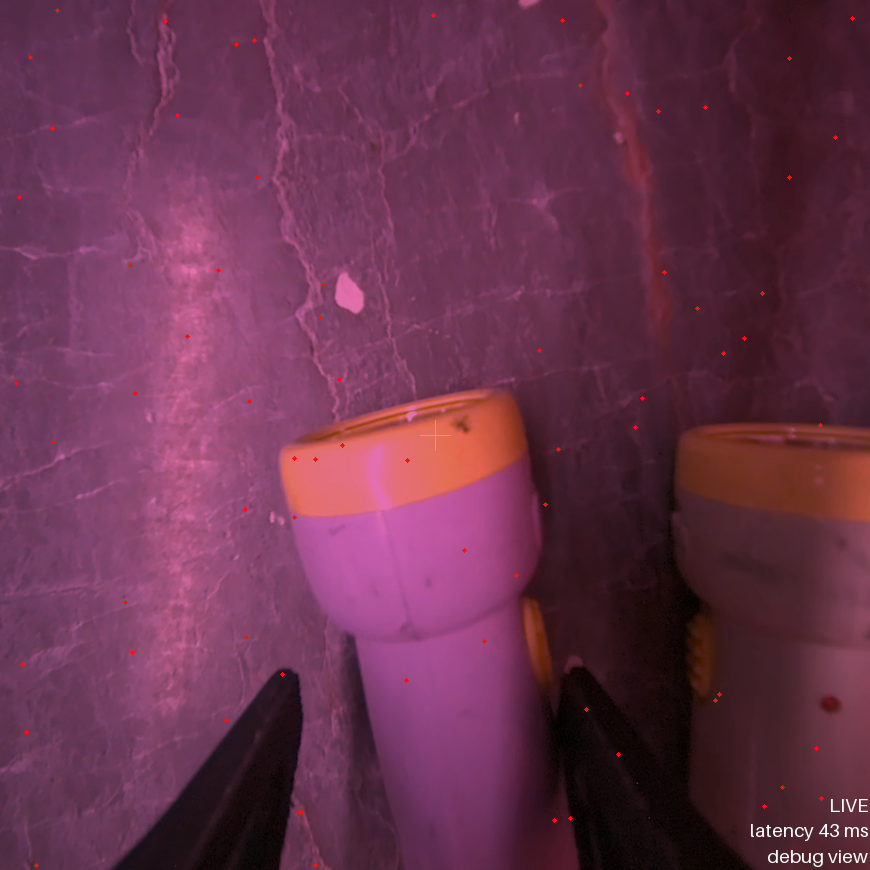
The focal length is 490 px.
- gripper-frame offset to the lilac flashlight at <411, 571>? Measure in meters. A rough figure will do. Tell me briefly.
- 0.00 metres left, 0.04 metres up and 0.00 metres back to get there.
